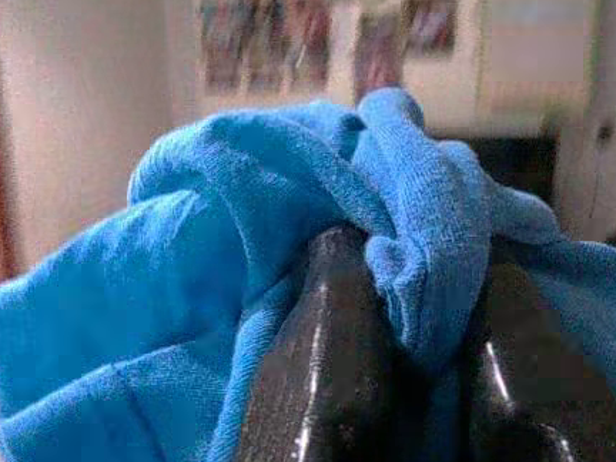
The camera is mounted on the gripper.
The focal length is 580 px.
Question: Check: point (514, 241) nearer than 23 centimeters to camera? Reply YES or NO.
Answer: YES.

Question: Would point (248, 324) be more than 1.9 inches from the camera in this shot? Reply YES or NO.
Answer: YES.

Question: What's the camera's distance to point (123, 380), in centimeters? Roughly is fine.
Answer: Approx. 9 centimeters.

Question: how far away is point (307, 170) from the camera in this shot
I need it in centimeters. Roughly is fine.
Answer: Approx. 9 centimeters.

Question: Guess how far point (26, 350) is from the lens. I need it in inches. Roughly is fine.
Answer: Approx. 4 inches.

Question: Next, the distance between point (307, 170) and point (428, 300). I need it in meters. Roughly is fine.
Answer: Approx. 0.03 meters.

